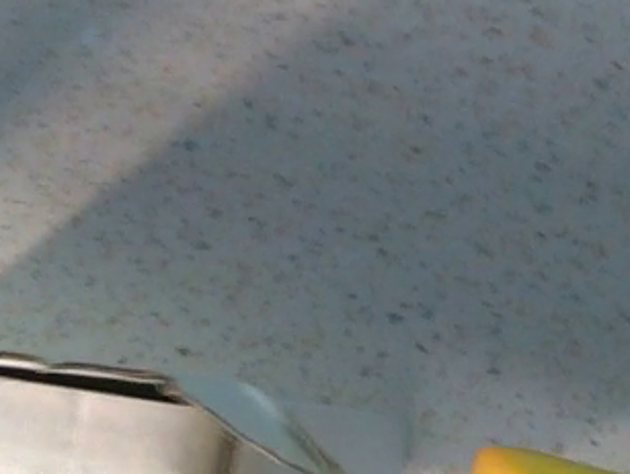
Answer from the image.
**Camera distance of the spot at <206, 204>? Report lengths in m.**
It's 0.280 meters away.

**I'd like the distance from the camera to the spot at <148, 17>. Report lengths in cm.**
Roughly 30.9 centimeters from the viewpoint.

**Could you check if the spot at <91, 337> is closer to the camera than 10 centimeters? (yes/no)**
no

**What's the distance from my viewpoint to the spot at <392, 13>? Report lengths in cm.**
Its depth is about 28.0 centimeters.

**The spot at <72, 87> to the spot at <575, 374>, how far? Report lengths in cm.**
About 20.9 centimeters apart.

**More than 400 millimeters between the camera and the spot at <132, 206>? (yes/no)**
no

